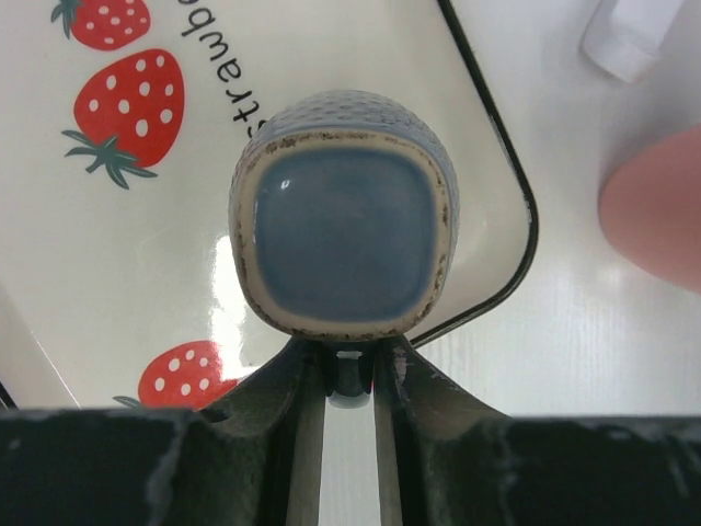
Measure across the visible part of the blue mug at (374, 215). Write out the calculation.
Physical size ≈ 4.4 cm
Endpoints: (229, 215), (457, 215)
Size in the image = 457 - 229 = 228 px
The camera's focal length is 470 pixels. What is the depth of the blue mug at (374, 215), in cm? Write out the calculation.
Distance = focal length · physical size / size in the image = 470 · 4.4 / 228 = 9.1 cm
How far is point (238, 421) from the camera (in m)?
0.069
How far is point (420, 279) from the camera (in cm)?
9.3
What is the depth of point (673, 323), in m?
0.262
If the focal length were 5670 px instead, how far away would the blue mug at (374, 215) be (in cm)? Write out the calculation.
Distance = focal length · physical size / size in the image = 5670 · 4.4 / 228 = 109.4 cm
